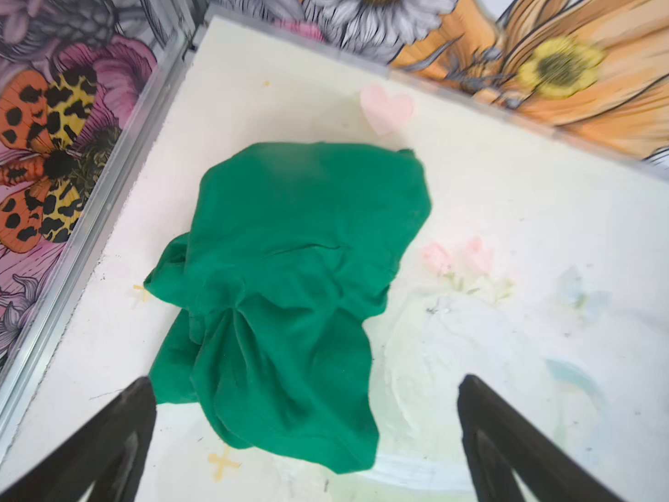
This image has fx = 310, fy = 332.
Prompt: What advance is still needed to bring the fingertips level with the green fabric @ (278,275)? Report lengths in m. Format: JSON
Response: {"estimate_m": 0.092}

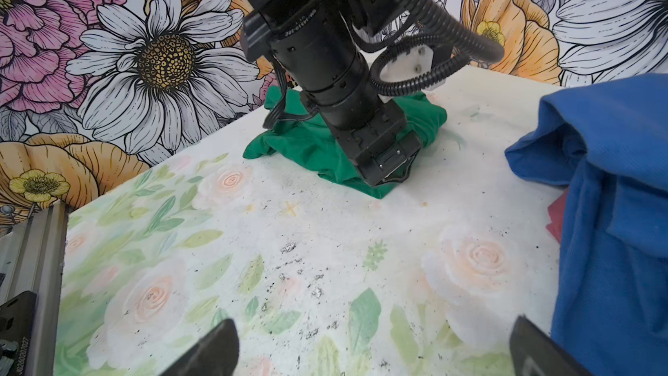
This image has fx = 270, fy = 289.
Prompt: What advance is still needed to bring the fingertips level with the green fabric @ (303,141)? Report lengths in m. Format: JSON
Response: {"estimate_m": 0.329}

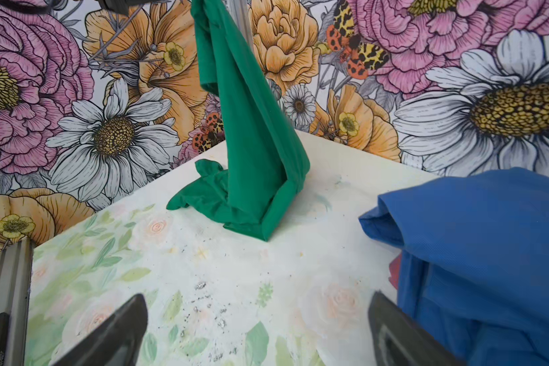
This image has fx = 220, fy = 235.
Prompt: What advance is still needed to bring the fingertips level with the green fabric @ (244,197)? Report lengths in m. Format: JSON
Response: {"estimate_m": 0.246}

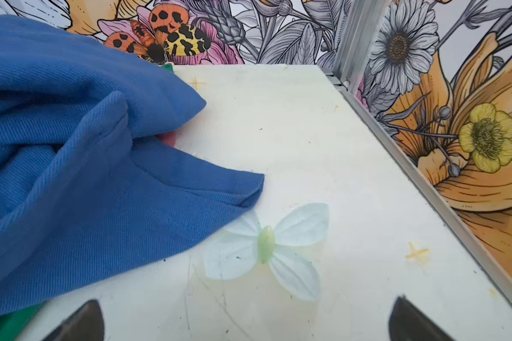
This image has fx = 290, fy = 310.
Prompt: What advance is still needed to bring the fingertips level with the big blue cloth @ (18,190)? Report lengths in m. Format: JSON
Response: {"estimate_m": 0.074}

